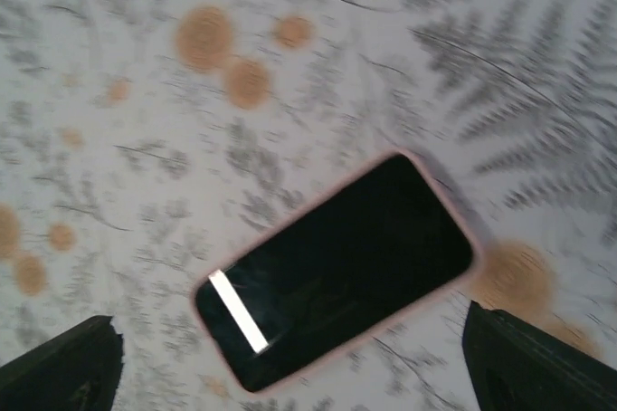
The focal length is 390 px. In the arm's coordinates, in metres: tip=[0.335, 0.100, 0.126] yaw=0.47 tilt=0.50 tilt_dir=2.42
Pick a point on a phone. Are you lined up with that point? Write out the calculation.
Phone: pixel (374, 247)
Where the gripper would land: (345, 265)
Offset right in the picture ≈ 0.014 m
Offset up in the picture ≈ 0.010 m
Picture right, in the arm's axes = (cos(yaw), sin(yaw)) = (cos(0.47), sin(0.47)) = (0.892, 0.453)
Picture up, in the arm's axes = (-sin(yaw), cos(yaw)) = (-0.453, 0.892)
Move = offset right × picture right + offset up × picture up = 0.014 × (0.892, 0.453) + 0.010 × (-0.453, 0.892) = (0.008, 0.015) m
Goal = tip + move = (0.335, 0.100) + (0.008, 0.015) = (0.343, 0.115) m
Distance to move = √(0.008² + 0.015²) = 0.017 m
Lined up (within 0.02 m)? 0.017 < 0.02, so yes
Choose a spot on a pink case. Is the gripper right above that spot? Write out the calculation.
Pink case: pixel (305, 209)
Where the gripper would land: (345, 265)
Offset right in the picture ≈ -0.024 m
Offset up in the picture ≈ 0.029 m
Picture right, in the arm's axes = (cos(yaw), sin(yaw)) = (cos(0.47), sin(0.47)) = (0.892, 0.453)
Picture up, in the arm's axes = (-sin(yaw), cos(yaw)) = (-0.453, 0.892)
Move = offset right × picture right + offset up × picture up = -0.024 × (0.892, 0.453) + 0.029 × (-0.453, 0.892) = (-0.035, 0.015) m
Goal = tip + move = (0.335, 0.100) + (-0.035, 0.015) = (0.300, 0.115) m
Distance to move = √((-0.035)² + 0.015²) = 0.038 m
Lined up (within 0.02 m)? 0.038 ≥ 0.02, so no
